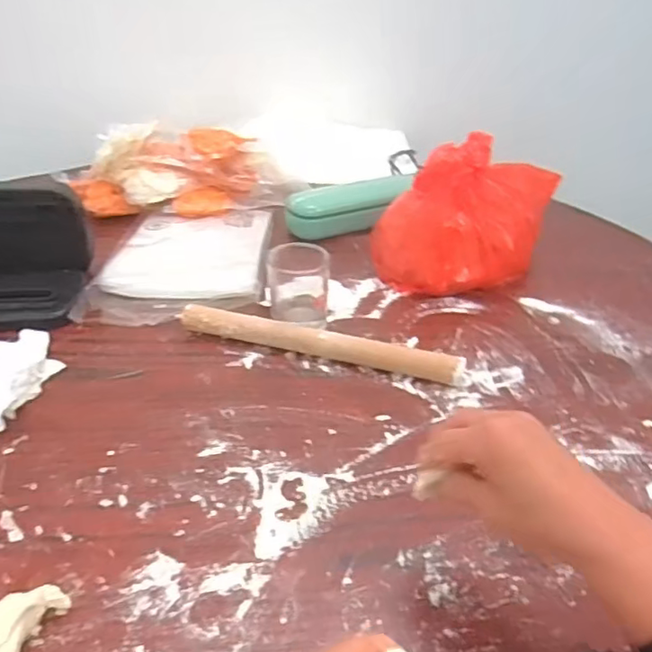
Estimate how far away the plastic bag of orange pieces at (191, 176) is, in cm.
83.1
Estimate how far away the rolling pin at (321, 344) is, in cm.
58.1
